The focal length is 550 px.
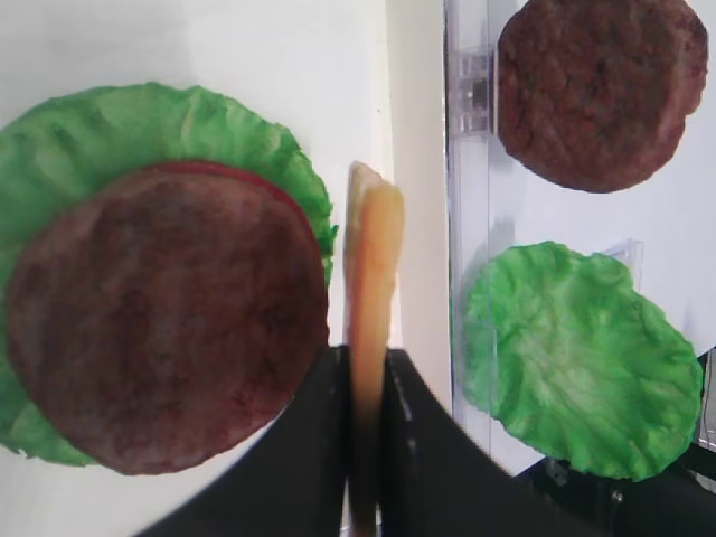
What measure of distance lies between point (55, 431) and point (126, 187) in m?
0.075

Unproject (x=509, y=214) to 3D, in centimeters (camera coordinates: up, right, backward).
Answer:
(1.6, 8.0, -29.2)

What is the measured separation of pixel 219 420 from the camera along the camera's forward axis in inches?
6.61

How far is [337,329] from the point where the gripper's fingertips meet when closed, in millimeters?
116

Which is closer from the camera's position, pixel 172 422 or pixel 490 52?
pixel 172 422

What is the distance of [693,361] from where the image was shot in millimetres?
229

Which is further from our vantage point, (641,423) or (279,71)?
(641,423)

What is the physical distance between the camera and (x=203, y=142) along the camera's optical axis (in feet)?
0.549

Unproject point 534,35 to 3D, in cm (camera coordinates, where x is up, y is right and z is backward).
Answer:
(8.8, 7.4, -23.3)

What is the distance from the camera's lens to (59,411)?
0.146 meters

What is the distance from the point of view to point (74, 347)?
14.2 centimetres

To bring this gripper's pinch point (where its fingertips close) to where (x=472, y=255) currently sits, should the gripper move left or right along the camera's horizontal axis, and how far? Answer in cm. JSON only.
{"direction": "right", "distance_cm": 5.5}

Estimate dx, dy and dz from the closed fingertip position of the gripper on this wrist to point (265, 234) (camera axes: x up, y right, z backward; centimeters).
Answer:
(3.1, -2.9, -4.2)

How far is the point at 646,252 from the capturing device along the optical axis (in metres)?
0.380

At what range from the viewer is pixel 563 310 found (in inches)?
10.28

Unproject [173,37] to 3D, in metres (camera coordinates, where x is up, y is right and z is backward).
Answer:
(0.067, -0.060, -0.178)

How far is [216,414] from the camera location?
167mm

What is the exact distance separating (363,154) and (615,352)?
145 millimetres

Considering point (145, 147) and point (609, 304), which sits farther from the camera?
point (609, 304)

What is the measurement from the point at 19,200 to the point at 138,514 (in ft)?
0.408

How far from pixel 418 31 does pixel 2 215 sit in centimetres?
15.8

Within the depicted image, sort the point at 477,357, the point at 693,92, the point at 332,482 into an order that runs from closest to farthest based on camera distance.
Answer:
the point at 332,482
the point at 693,92
the point at 477,357

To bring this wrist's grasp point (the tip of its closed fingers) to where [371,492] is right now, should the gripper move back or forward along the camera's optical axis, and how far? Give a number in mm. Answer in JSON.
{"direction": "back", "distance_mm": 23}

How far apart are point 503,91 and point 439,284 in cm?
9.3

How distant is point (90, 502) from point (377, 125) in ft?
0.577

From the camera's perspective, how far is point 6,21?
15.3 cm

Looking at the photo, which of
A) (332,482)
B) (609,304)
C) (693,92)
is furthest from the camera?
(609,304)
